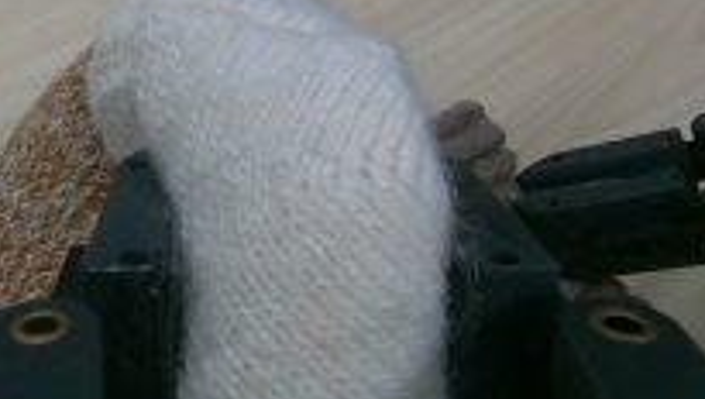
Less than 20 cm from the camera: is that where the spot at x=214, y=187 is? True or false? true
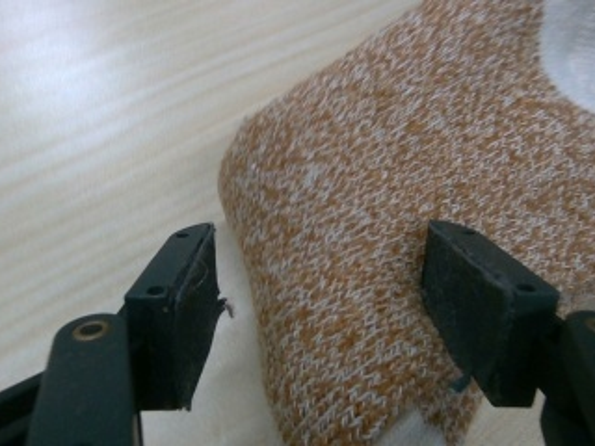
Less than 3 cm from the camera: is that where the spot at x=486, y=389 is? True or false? false
